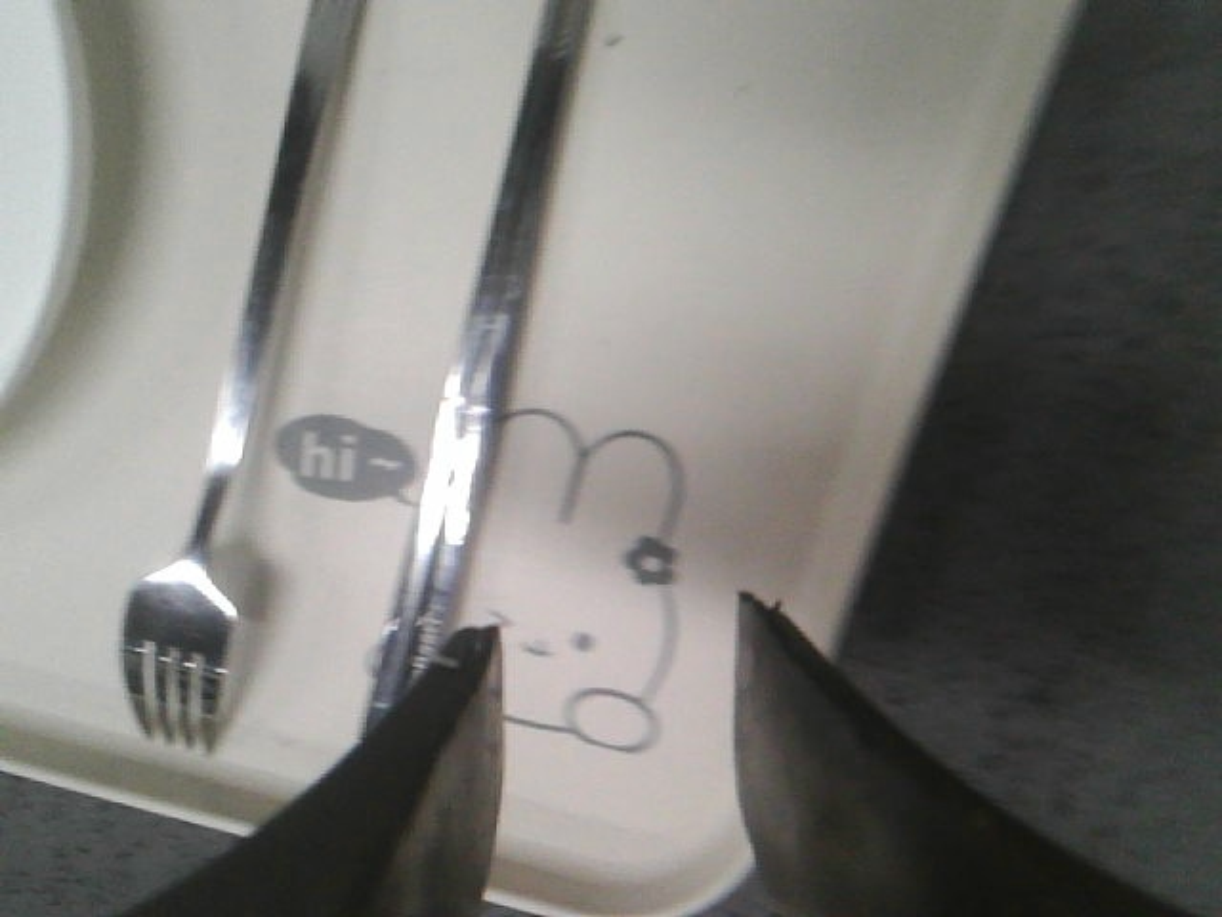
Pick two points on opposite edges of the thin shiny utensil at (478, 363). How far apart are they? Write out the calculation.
Actual size ≈ 1.2 cm
Edges: (456, 358), (508, 371)
Size in pixels = √((508 - 456)² + (371 - 358)²) = 54 px
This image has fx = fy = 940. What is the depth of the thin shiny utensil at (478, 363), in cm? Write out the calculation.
Distance = focal length · actual size / size in pixels = 940 · 1.2 / 54 = 20.9 cm
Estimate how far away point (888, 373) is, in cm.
19.3
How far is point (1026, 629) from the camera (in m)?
0.203
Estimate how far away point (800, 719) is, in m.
0.087
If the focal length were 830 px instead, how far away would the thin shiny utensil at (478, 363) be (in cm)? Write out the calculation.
Distance = focal length · actual size / size in pixels = 830 · 1.2 / 54 = 18.4 cm
